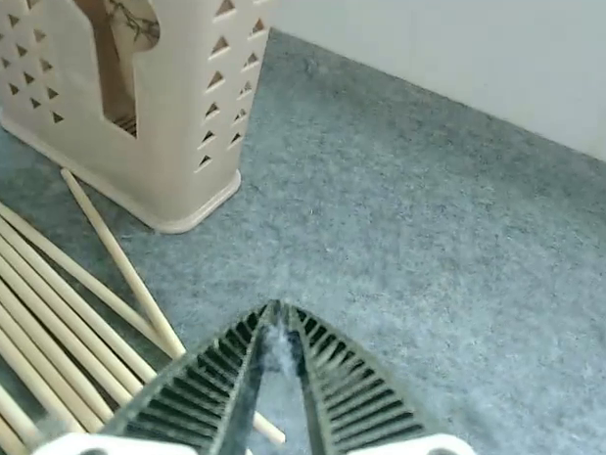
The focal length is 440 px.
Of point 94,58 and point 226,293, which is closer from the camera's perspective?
point 94,58

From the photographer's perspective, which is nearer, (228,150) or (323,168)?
(228,150)

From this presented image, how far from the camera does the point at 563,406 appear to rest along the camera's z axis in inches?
9.51

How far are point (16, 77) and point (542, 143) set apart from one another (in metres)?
0.432

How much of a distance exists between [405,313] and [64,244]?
18.7cm

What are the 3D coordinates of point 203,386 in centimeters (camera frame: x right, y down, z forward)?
(-2.1, 3.3, 9.2)

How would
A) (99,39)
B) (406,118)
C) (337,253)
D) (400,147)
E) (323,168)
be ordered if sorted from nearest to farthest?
(99,39) → (337,253) → (323,168) → (400,147) → (406,118)

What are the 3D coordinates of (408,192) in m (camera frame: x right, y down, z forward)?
(0.079, -0.026, 0.326)

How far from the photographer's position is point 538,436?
226 millimetres

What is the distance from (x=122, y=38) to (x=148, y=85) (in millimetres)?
21

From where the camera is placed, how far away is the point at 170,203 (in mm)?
234

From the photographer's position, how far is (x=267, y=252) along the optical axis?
0.257 metres

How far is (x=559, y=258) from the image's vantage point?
12.67 inches

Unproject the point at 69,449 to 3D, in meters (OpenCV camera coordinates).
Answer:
(-0.036, 0.034, 0.069)

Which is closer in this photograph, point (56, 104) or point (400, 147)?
point (56, 104)

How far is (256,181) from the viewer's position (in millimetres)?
293

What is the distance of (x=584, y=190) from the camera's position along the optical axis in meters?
0.393

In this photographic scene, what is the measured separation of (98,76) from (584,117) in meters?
0.424

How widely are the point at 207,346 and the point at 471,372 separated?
18.5 cm

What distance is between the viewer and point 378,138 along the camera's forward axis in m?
0.362

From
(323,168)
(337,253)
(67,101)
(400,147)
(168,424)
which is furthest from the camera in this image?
(400,147)

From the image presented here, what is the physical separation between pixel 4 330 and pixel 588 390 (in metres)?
0.305

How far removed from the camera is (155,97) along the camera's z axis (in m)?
0.185
